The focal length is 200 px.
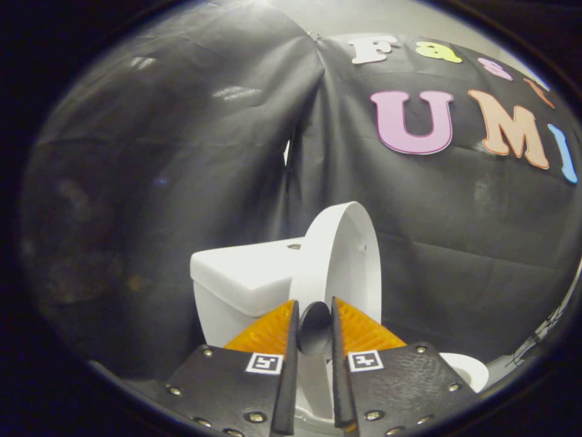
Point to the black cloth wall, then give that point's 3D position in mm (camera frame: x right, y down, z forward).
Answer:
(165, 152), at (-312, -186, 389)

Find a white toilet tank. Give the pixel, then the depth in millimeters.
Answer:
(238, 274), 159 millimeters

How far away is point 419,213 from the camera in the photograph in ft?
1.596

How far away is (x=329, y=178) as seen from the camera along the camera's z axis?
65.3 centimetres

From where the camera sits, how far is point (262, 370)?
0.183 ft

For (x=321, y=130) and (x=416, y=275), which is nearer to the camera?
(x=416, y=275)

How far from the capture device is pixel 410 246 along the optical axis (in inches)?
19.59

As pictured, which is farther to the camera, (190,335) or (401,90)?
(401,90)

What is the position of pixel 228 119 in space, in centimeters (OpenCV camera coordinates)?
(-18.5, -31.9, 48.2)

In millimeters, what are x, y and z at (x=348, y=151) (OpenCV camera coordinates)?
(194, -270, 634)

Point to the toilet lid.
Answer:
(341, 254)

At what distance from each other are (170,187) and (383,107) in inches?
29.48

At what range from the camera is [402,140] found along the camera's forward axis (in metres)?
0.532

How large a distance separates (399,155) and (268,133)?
0.419m

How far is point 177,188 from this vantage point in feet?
1.373

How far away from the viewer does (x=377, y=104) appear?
58.7cm

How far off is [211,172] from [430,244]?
2.091ft

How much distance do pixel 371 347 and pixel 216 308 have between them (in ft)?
0.513

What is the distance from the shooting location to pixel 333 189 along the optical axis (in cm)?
64.5

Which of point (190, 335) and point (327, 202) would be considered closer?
point (190, 335)
